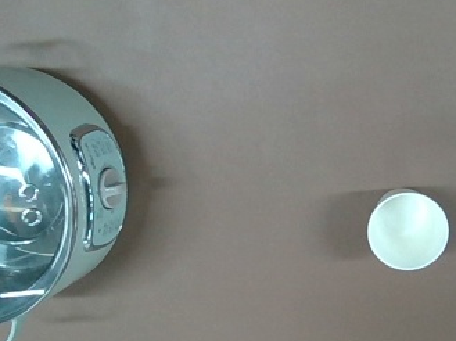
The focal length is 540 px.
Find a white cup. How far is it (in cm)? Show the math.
Pixel: (408, 230)
Edges: (372, 213), (443, 248)
Apparent span = √((443 − 372)² + (248 − 213)²) = 79 px
Physical span ≈ 7.5 cm
Distance from the camera = focal length × physical span / apparent span = 540 × 7.5 / 79 = 51.3 cm
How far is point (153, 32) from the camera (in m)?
0.574
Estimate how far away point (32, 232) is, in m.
0.551
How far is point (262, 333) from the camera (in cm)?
63.6
